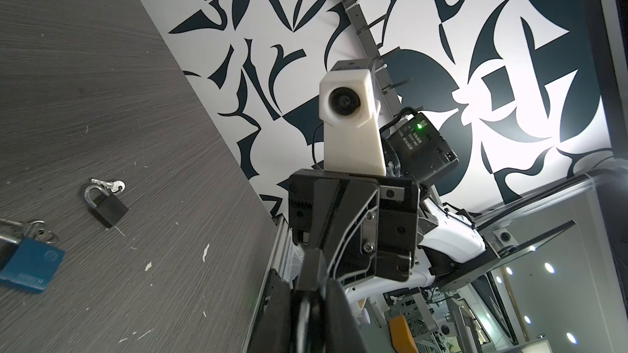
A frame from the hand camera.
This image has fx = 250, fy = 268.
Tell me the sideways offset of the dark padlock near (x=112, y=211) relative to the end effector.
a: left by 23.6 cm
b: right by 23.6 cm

a

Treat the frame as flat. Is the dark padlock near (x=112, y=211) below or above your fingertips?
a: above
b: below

a

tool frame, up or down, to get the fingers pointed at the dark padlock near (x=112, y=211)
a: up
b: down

b

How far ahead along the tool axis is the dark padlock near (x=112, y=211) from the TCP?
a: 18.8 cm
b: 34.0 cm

a

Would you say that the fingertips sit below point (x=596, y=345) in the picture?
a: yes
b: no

b

